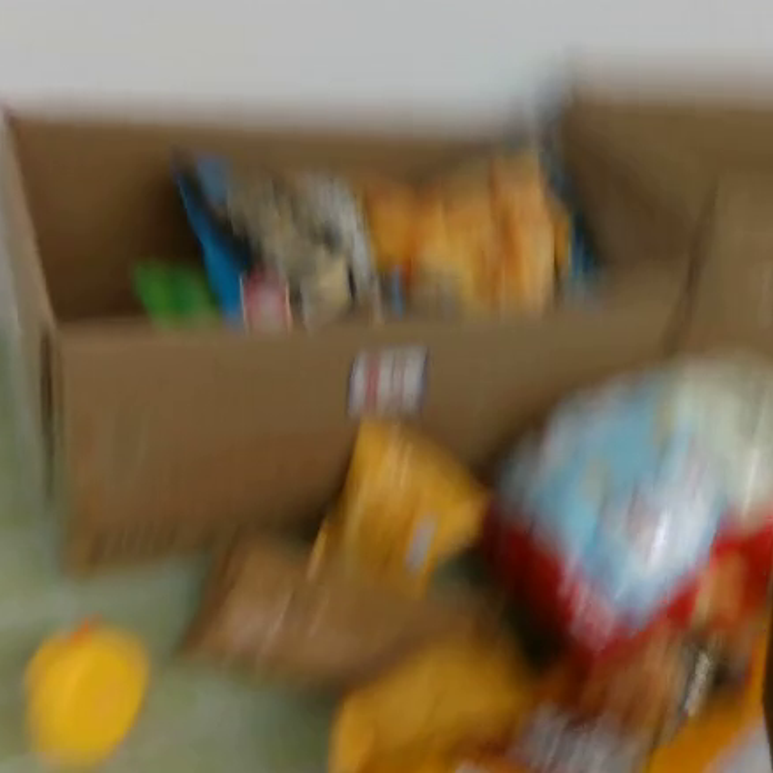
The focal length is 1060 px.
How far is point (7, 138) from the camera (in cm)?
53.8
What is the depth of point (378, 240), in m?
0.56
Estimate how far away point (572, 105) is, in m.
0.67
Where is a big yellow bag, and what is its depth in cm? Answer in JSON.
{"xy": [412, 509], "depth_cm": 48.5}
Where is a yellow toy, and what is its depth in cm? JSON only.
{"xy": [85, 676], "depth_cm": 41.7}
